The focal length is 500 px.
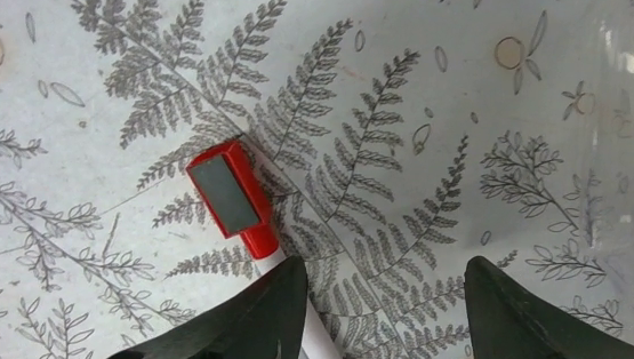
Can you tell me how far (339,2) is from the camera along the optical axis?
0.433ft

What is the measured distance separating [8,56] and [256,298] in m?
0.096

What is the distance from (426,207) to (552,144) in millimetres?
42

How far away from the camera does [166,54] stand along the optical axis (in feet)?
0.460

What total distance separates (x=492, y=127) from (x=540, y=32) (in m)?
0.029

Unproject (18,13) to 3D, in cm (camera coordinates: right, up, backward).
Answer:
(-7.5, 4.2, -14.0)

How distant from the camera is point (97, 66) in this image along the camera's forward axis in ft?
0.469

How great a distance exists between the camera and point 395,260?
157 mm

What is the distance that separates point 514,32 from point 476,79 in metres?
0.016

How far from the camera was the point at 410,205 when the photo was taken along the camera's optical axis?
0.150 metres

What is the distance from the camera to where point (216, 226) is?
15.7cm

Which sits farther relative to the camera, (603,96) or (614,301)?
(614,301)

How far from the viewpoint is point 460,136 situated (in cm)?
14.2

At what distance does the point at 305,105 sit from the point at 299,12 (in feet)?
0.081

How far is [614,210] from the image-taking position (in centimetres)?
14.6

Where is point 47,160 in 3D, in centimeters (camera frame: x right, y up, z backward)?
(-7.6, 0.5, -15.3)

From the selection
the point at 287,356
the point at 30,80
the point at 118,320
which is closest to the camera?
the point at 287,356

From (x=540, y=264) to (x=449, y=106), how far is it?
0.206 ft

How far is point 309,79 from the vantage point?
5.49 inches

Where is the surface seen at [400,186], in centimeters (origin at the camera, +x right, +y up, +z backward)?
(2.6, -0.2, -14.8)

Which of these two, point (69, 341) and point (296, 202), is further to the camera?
point (69, 341)

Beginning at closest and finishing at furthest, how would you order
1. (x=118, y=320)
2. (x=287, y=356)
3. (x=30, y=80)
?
(x=287, y=356) → (x=30, y=80) → (x=118, y=320)

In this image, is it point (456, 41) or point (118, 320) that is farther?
point (118, 320)
